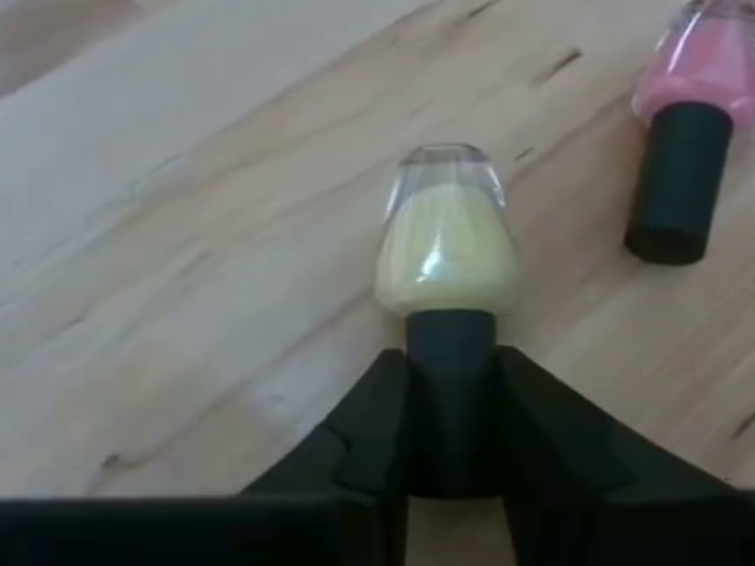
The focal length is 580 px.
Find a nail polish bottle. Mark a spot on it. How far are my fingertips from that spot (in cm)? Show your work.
Where the fingertips would meet: pixel (454, 366), depth ≈ 11.0 cm
Nail polish bottle: pixel (700, 89), depth ≈ 11.1 cm
Forward = object depth − fingertip depth = 11.1 − 11.0 = 0.1 cm
Right of the fingertips ≈ 4.8 cm
Down from the fingertips ≈ -5.3 cm
Total distance = √(forward² + right² + down²) = √(0.1² + 4.8² + (-5.3)²) = 7.2 cm
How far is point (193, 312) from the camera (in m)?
0.102
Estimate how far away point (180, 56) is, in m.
0.122
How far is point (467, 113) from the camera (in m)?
0.115
